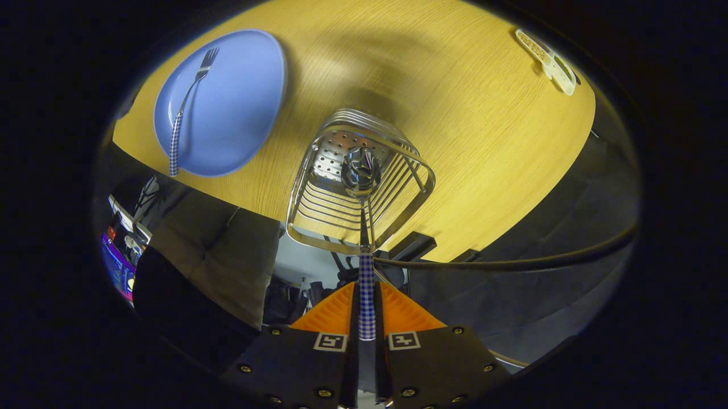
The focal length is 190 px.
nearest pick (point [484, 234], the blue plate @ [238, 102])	The blue plate @ [238, 102]
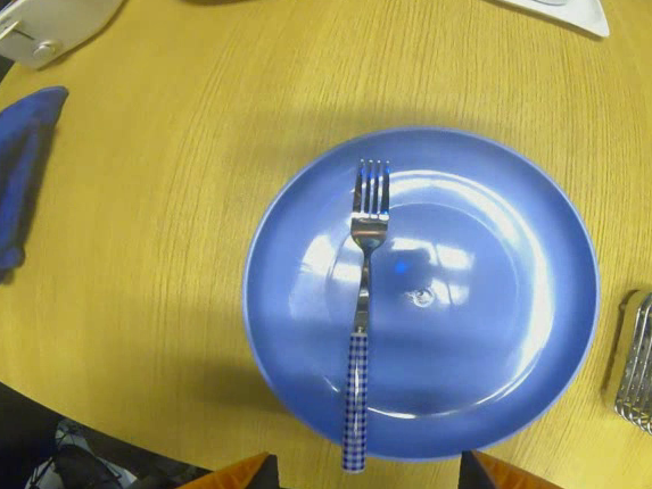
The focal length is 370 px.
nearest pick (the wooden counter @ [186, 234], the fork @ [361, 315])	The fork
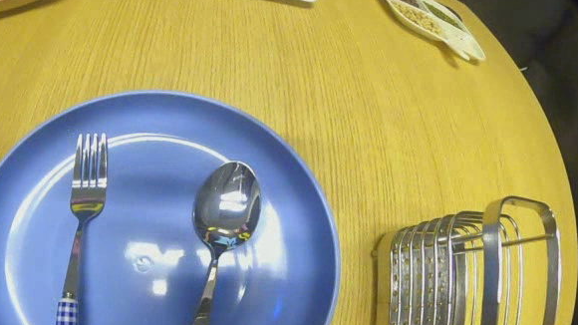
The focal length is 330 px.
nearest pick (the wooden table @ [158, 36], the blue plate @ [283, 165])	The blue plate
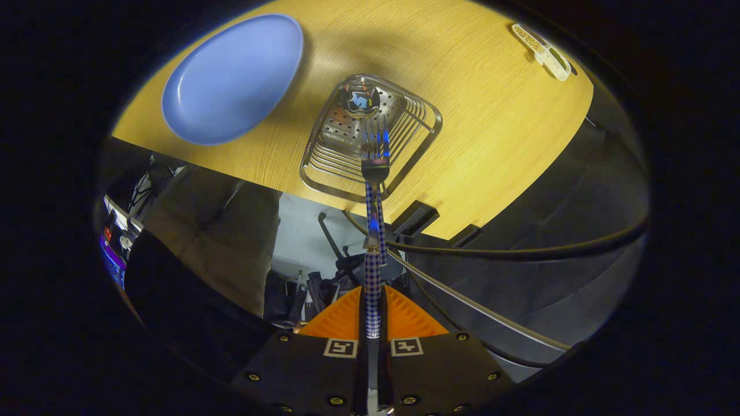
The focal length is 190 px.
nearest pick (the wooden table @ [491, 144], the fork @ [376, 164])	The fork
